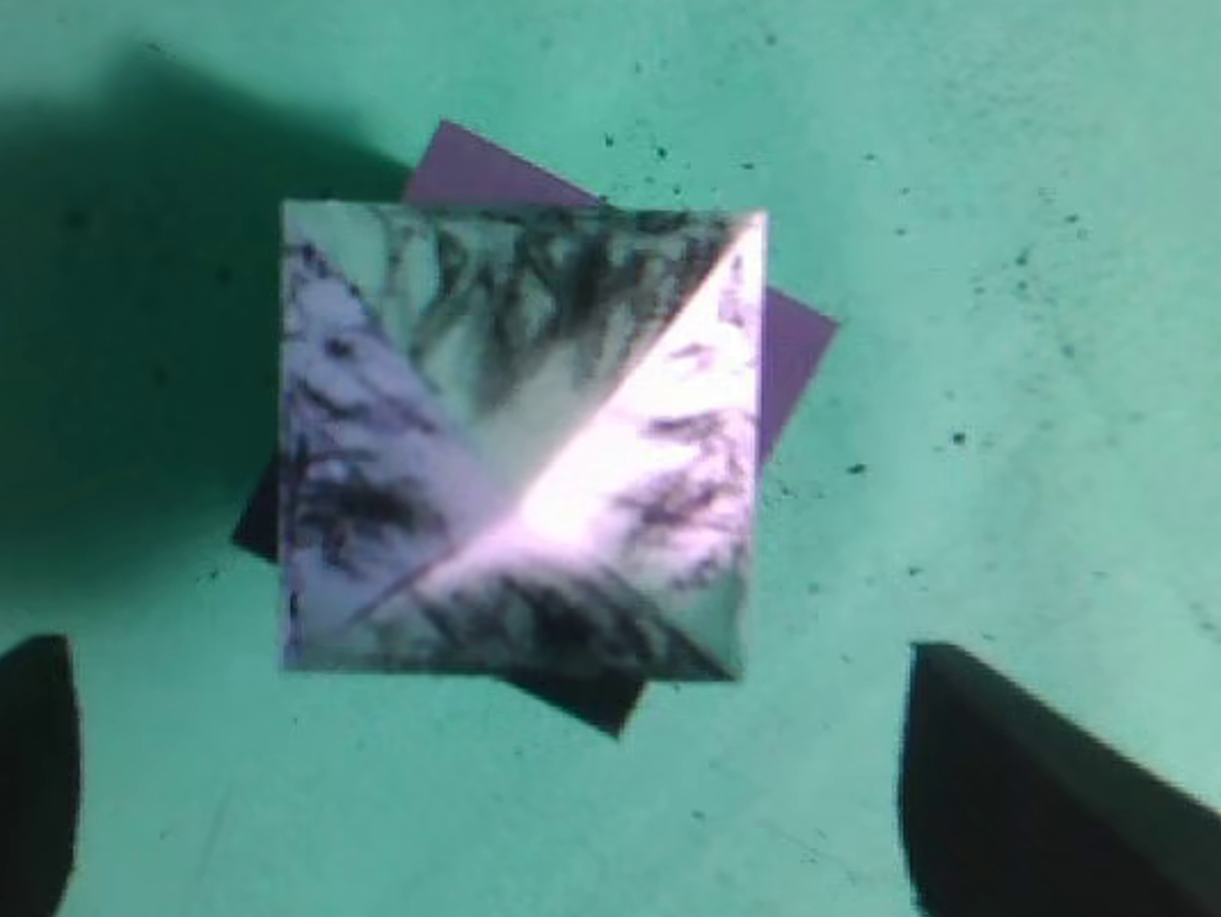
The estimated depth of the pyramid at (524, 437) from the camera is 11.8 cm.
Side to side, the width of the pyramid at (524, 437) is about 5.1 cm.
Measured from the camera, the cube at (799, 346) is 14.7 cm away.
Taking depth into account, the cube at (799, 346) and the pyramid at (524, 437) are 4.8 cm apart.
